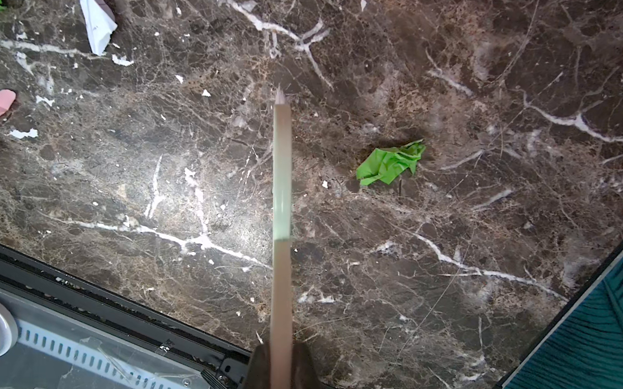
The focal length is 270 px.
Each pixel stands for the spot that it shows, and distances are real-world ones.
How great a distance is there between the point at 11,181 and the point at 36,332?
7.57 inches

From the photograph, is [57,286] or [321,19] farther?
[57,286]

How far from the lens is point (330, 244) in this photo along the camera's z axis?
12.46 inches

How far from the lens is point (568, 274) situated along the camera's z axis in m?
0.347

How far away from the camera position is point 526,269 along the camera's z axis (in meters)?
0.341

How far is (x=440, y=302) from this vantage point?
0.346 meters

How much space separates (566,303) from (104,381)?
23.34 inches

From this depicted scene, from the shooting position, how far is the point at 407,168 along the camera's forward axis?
0.990ft

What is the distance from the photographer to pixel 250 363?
0.079 m

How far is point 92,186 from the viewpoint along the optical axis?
0.278m

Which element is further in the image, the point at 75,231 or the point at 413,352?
the point at 413,352

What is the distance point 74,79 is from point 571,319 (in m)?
0.664

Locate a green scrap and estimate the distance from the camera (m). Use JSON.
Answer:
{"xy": [391, 163], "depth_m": 0.284}

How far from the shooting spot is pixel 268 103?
27.3cm

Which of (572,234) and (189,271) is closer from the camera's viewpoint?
(189,271)

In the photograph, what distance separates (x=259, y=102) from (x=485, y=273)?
0.309 m

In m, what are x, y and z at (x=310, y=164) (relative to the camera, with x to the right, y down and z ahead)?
(-0.003, -0.029, 0.292)

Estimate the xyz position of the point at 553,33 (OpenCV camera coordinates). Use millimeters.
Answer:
(213, -134, 280)
